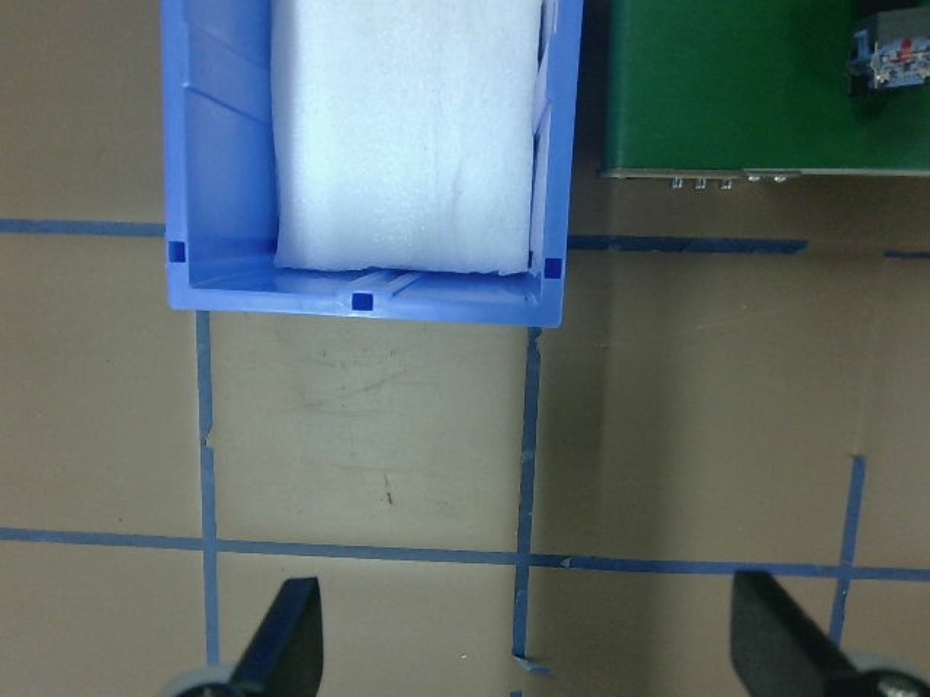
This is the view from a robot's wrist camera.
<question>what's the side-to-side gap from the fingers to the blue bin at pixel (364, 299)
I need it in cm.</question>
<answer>left 7</answer>
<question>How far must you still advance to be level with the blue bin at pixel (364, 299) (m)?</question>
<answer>0.18</answer>
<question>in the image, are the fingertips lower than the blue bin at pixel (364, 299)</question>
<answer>yes</answer>
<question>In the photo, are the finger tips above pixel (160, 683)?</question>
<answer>yes</answer>
